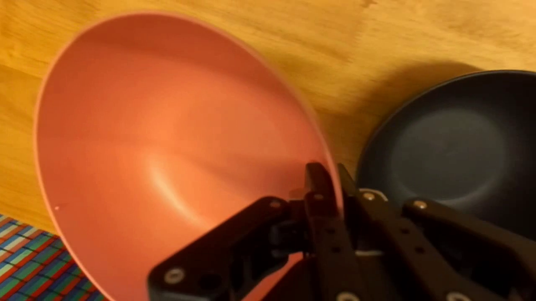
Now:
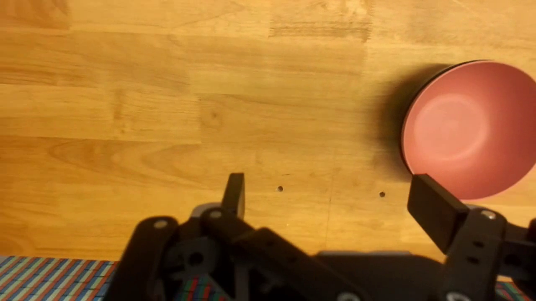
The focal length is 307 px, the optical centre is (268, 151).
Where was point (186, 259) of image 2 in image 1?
on the gripper
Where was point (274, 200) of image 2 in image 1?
hidden
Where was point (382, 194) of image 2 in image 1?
hidden
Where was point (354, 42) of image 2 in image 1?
[350, 3]
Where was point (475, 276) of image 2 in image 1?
on the gripper
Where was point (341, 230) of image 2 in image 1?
hidden
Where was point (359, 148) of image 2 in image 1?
hidden
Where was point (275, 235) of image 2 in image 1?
on the gripper
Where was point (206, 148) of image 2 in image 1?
hidden
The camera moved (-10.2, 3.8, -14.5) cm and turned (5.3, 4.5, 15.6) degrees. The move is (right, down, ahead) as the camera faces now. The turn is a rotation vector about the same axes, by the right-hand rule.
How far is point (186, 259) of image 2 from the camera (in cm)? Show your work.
In image 1: it moves with the camera, so can't triangulate
Depth by eye ≈ 11.2 cm
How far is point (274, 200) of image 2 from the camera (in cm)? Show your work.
In image 1: hidden, so can't triangulate
Depth by eye ≈ 49.0 cm
